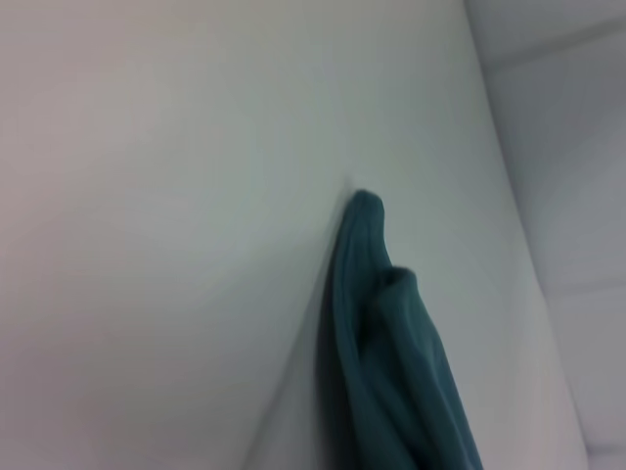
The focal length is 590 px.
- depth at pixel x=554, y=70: 84 centimeters
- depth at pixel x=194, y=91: 21 centimeters
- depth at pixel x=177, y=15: 21 centimeters
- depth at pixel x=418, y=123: 49 centimeters
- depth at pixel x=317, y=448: 24 centimeters
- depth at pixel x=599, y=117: 85 centimeters
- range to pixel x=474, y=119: 76 centimeters
